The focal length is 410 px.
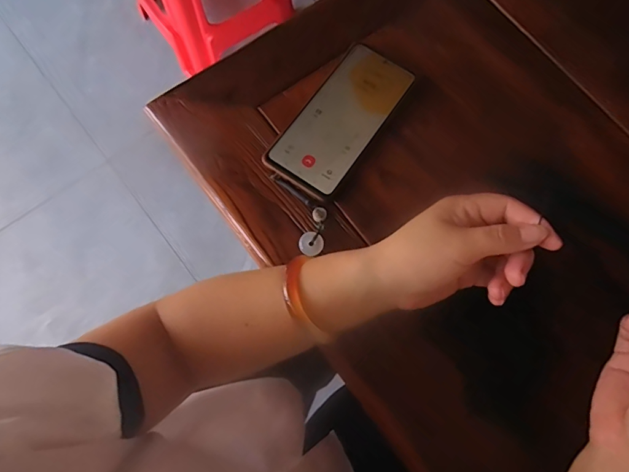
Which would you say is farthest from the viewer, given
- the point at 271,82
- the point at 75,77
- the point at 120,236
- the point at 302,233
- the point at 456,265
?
the point at 75,77

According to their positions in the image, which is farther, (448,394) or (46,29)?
(46,29)

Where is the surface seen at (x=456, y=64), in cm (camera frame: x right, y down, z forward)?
(14.5, -17.5, 41.3)

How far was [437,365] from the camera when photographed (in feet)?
1.262

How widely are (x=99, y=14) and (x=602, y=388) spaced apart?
161.0cm

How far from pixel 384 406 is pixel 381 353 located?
0.048 meters

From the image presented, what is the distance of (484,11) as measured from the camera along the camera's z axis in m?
0.436

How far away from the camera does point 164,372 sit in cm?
32.3

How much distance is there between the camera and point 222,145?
390 millimetres

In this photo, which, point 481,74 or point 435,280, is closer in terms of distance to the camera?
point 435,280

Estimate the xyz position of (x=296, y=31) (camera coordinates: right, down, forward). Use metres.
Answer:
(-0.017, -0.205, 0.412)

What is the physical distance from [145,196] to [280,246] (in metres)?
0.907

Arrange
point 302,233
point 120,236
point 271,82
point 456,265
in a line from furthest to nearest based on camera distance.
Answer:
point 120,236 → point 271,82 → point 302,233 → point 456,265

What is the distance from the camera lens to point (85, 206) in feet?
3.888

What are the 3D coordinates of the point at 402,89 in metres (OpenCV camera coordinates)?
(0.085, -0.142, 0.395)

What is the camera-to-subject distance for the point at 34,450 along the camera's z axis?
201mm

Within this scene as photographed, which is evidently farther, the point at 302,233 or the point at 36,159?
the point at 36,159

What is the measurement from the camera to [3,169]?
1226mm

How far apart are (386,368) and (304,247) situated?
5.64 inches

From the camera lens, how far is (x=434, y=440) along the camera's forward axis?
362 mm

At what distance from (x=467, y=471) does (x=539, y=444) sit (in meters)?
0.064

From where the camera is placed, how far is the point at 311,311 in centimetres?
30.1

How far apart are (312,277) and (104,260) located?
1030mm
